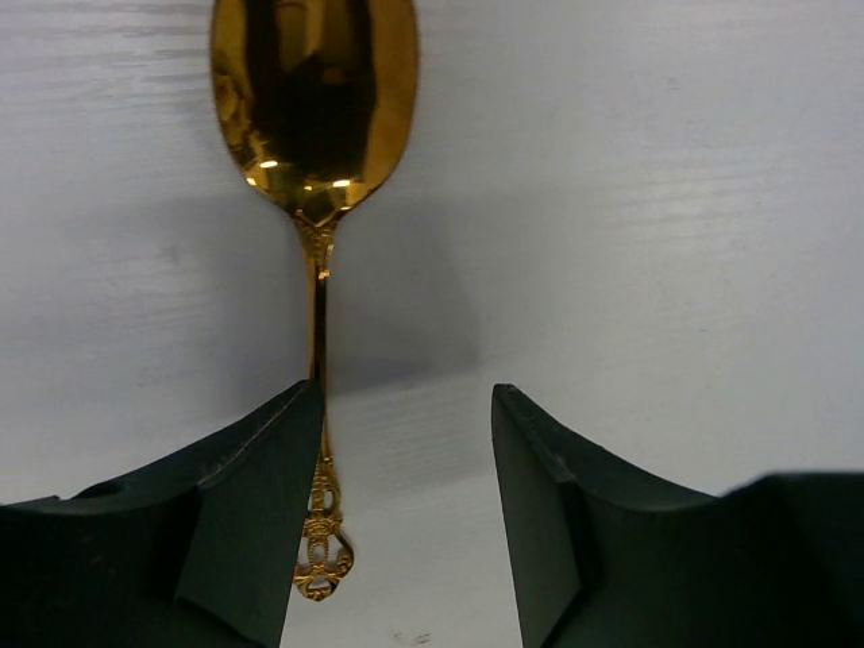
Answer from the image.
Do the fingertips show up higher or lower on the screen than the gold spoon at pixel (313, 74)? lower
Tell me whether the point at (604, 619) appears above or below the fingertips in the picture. below
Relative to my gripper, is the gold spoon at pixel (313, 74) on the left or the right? left
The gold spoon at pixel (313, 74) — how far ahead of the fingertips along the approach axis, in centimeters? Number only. 3
